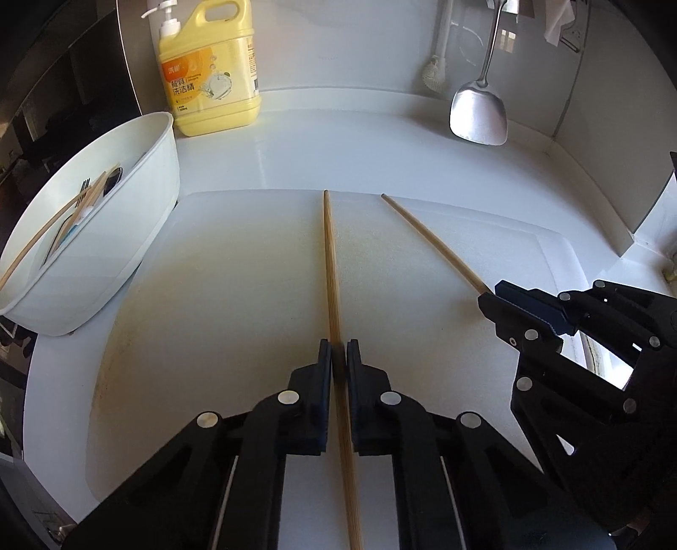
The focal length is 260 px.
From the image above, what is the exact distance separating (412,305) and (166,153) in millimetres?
226

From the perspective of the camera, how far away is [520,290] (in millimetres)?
122

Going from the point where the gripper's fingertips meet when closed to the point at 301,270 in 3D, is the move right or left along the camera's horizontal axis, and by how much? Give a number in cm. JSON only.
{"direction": "left", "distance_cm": 2.3}

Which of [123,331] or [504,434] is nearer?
[504,434]

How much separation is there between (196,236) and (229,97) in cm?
24.3

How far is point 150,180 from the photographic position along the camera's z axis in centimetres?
14.8

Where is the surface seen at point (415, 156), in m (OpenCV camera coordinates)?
(0.087, -0.143, 0.259)

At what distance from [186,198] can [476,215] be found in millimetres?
261

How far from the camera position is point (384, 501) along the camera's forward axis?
0.086 metres

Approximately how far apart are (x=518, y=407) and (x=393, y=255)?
11.7 cm

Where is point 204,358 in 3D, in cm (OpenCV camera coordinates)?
(-7.3, 4.1, 12.4)

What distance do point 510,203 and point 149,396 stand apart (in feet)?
1.144

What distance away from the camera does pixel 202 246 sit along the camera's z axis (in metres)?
0.169

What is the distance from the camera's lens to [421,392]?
0.116 m

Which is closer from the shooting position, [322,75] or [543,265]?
[543,265]

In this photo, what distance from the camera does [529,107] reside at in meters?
0.288

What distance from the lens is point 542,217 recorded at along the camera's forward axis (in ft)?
0.716

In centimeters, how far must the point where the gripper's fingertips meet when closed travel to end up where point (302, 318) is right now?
2.6

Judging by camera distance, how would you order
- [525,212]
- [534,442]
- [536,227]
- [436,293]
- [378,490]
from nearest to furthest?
[534,442]
[378,490]
[436,293]
[536,227]
[525,212]

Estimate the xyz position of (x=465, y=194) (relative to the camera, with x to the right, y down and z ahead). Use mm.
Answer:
(125, -87, 223)

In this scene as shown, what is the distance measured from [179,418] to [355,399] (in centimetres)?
9.8

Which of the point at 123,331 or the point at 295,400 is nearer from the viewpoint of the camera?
the point at 295,400

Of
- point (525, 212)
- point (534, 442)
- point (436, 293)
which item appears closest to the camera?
point (534, 442)

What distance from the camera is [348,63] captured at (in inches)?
11.39

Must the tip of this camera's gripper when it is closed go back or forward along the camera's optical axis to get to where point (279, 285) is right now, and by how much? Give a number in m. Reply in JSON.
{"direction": "forward", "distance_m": 0.019}

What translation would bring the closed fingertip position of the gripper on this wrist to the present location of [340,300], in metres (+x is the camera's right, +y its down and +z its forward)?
(0.001, -0.025, 0.014)

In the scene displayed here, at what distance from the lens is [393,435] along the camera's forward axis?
0.212 ft
